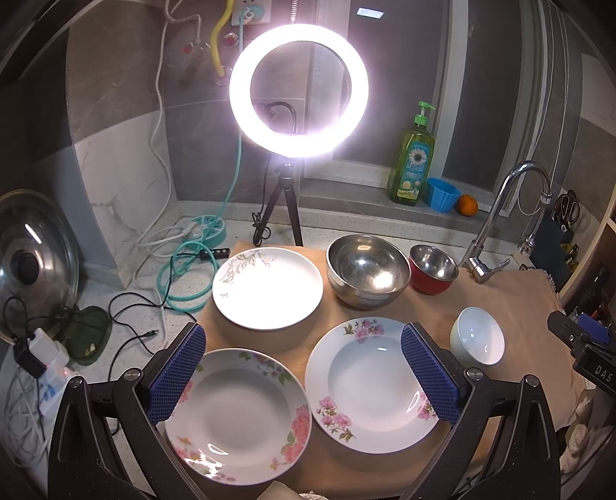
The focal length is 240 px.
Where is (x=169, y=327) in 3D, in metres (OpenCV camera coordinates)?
(-0.237, 0.126, 0.355)

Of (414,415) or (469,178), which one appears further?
(469,178)

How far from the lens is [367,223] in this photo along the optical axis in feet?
1.970

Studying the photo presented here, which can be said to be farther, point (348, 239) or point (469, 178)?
point (469, 178)

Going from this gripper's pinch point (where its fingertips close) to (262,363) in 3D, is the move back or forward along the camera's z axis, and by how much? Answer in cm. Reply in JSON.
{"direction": "forward", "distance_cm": 14.1}

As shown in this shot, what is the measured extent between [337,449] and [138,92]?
0.717 meters

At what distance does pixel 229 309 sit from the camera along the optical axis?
1.119 feet

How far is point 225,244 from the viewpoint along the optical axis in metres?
0.543

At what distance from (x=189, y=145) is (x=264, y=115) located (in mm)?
257

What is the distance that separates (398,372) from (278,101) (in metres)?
0.511

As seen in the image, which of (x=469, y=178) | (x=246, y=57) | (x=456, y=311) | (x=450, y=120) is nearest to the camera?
(x=246, y=57)

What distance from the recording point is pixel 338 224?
609 mm

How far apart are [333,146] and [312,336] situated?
13.52 inches

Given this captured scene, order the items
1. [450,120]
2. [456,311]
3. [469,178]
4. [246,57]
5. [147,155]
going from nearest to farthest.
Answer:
[246,57] → [456,311] → [147,155] → [450,120] → [469,178]

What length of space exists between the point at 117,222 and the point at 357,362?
51.5 centimetres

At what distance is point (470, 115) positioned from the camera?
48.5cm

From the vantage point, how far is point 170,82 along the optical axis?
0.386 metres

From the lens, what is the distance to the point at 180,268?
456 mm

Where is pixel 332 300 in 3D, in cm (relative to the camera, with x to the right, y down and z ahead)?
(4.7, 7.5, 39.4)

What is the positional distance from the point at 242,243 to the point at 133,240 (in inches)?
10.38

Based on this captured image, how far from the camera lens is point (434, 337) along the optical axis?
336 millimetres

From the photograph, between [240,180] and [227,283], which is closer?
[227,283]

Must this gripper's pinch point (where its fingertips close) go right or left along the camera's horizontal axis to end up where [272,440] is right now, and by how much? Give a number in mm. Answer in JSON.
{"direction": "left", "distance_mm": 37}

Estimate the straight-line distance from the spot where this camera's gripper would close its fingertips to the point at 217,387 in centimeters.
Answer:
21.6

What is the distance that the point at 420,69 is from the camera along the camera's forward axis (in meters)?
0.442

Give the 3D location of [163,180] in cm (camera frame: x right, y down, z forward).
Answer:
(-36.8, -19.6, 52.0)

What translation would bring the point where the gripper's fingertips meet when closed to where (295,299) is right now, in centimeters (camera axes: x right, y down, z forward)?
(-1.3, 3.6, 25.4)
